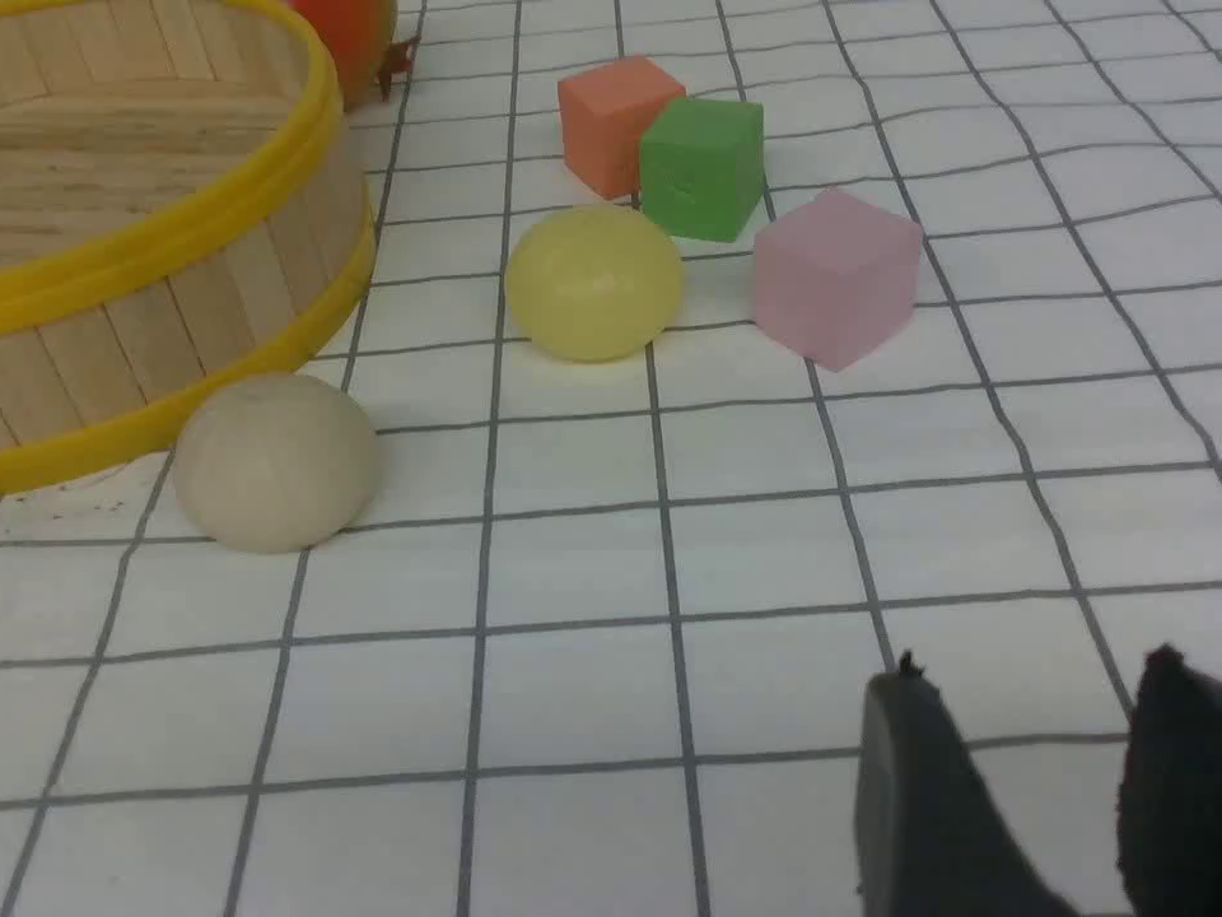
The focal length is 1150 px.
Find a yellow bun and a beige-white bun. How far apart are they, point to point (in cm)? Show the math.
Yellow bun: at (593, 282), depth: about 35.0 cm
Beige-white bun: at (273, 460), depth: about 29.8 cm
Gap across the image: about 10.0 cm
Depth gap = 35.0 - 29.8 = 5.2 cm
Straight-line distance = sqrt(gap across the image^2 + depth gap^2) = sqrt(10.0^2 + 5.2^2) = 11.3 cm
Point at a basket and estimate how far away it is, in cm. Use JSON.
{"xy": [55, 343], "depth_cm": 31.8}
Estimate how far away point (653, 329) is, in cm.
35.9
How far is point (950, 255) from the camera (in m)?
0.39
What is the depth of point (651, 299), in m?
0.35
